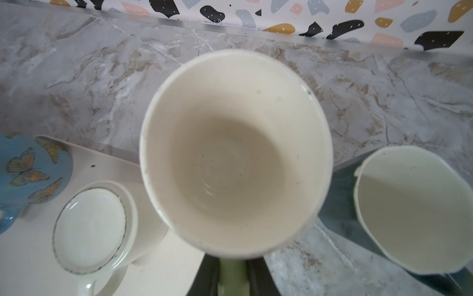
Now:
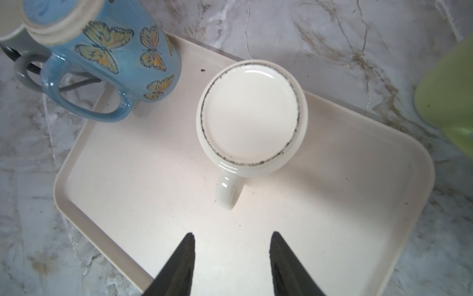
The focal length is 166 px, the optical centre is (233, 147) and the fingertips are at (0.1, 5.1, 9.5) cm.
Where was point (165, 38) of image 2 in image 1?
[46, 151]
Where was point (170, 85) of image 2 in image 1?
[59, 186]
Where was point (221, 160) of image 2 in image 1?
[69, 274]
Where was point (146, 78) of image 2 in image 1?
[24, 193]
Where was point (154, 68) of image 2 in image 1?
[33, 182]
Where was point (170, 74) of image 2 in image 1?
[56, 178]
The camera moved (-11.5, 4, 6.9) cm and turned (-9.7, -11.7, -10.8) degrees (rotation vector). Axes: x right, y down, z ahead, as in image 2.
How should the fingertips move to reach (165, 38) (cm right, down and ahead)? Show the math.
Same point in image 1: (46, 151)
Lens distortion: small, but non-square pixels can throw off triangulation
Depth by eye ≈ 19.1 cm
Right of the camera ≈ -7.8 cm
Down from the camera ≈ -11.7 cm
From the fingertips = (right, down, depth) - fingertips = (-7.8, -11.7, 19.1) - (0.1, 5.1, 9.5) = (-7.9, -16.8, 9.6) cm
Between the fingers? no
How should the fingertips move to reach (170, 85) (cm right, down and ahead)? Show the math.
Same point in image 1: (59, 186)
Lens distortion: small
With the camera's turn undone = (59, 186) rotated by (9.7, 11.7, 10.8) degrees = (118, 129)
Shift in x = 118 - 170 = -52 px
Pixels from centre = 118 - 233 = -115 px
Depth = (focal length · move right - pixels from centre · move ahead) / shift = (166 · (-11.5) - (-115) · 6.9) / (-52) = (-1909 - (-793.5)) / (-52) = -1115.5 / (-52) = 21.5 cm
Right of the camera ≈ -8.1 cm
Down from the camera ≈ -7.4 cm
From the fingertips = (right, down, depth) - fingertips = (-8.1, -7.4, 21.5) - (0.1, 5.1, 9.5) = (-8.2, -12.5, 12.0) cm
Between the fingers? no
